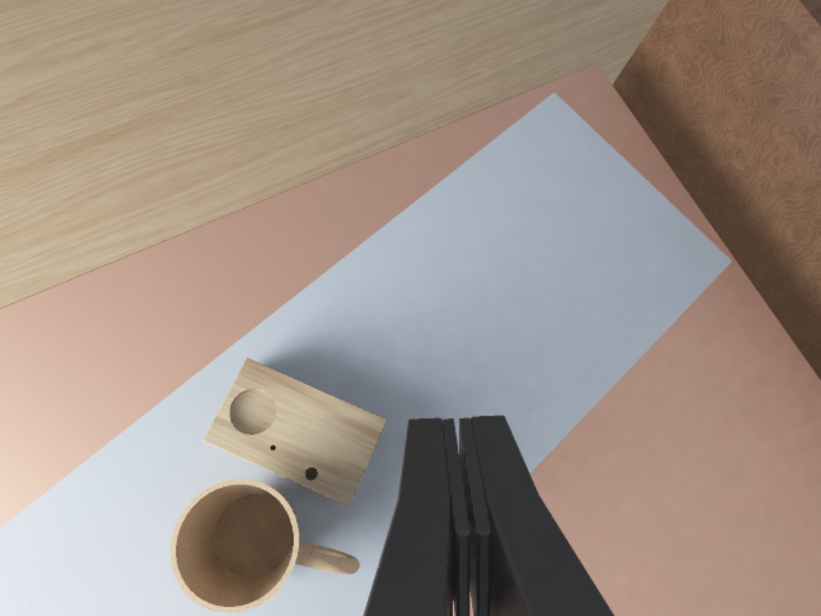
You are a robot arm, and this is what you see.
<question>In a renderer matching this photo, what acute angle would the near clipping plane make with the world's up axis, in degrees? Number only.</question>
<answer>71</answer>
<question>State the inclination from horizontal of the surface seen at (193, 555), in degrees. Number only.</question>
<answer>87</answer>
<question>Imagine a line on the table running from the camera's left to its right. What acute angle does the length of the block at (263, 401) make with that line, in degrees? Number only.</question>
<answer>23</answer>
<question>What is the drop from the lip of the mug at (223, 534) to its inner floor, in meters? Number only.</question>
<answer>0.09</answer>
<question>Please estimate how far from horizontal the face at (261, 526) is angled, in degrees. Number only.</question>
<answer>0</answer>
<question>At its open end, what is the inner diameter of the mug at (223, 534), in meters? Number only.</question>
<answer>0.07</answer>
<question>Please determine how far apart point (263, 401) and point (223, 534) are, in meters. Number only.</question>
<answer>0.10</answer>
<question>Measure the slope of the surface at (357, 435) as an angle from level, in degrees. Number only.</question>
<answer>0</answer>
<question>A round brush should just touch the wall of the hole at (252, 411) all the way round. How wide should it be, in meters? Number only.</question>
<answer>0.03</answer>
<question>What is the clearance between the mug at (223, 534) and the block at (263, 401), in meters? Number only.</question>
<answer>0.01</answer>
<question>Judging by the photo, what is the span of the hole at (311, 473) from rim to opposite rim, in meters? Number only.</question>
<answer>0.01</answer>
